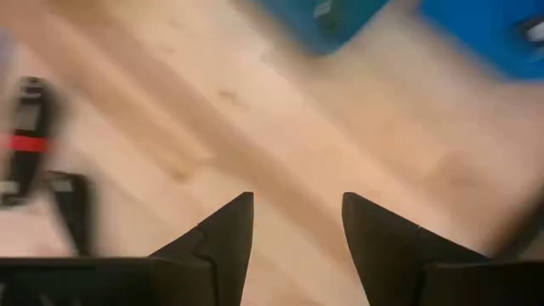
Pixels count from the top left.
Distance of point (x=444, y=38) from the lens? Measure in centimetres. 28.8
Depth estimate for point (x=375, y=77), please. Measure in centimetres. 28.8
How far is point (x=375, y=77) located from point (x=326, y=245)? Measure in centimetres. 18.4
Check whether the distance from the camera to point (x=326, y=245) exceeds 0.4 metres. no
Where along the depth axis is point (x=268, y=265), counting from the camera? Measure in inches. 11.6
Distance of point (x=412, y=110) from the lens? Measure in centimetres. 29.1
